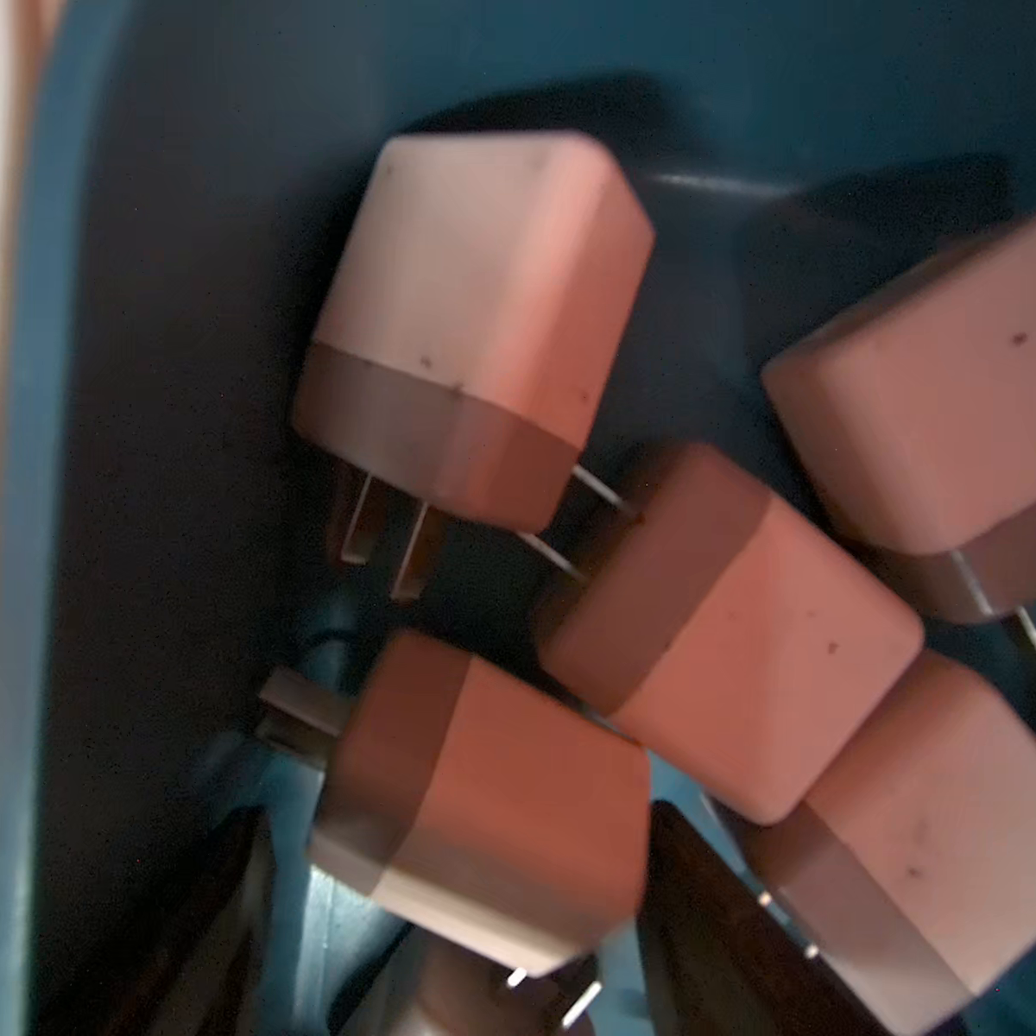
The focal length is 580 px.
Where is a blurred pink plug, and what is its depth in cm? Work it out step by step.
Position in the image: (484, 799)
Endpoints: (263, 689), (640, 899)
Size in the image = √((640 - 263)² + (899 - 689)²) = 432 px
Physical size ≈ 6.0 cm
Distance = focal length × physical size / size in the image = 580 × 6.0 / 432 = 8.1 cm
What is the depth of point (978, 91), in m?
0.08
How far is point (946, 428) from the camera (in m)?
0.08
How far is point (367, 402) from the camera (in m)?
0.08
